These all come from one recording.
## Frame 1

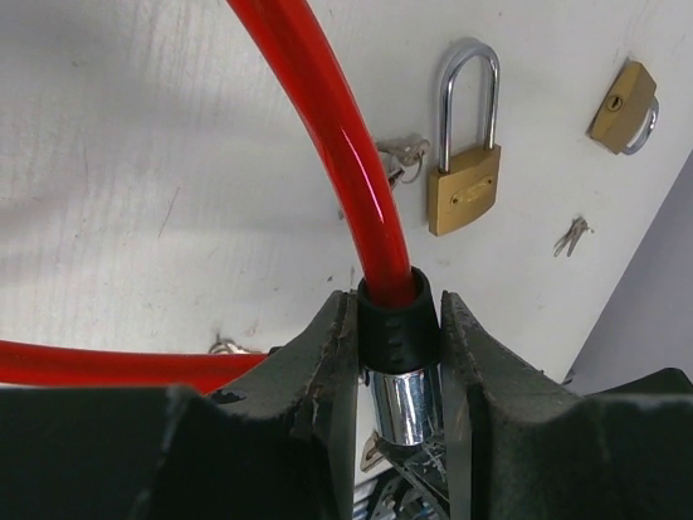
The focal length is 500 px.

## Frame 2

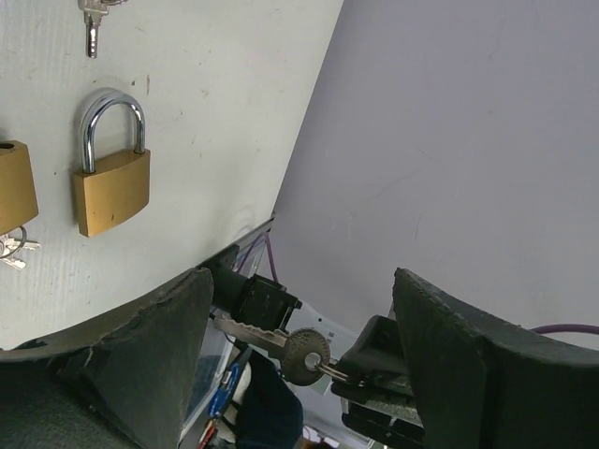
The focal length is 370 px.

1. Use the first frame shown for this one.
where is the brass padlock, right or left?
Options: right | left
right
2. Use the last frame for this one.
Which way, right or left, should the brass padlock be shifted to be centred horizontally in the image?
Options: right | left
right
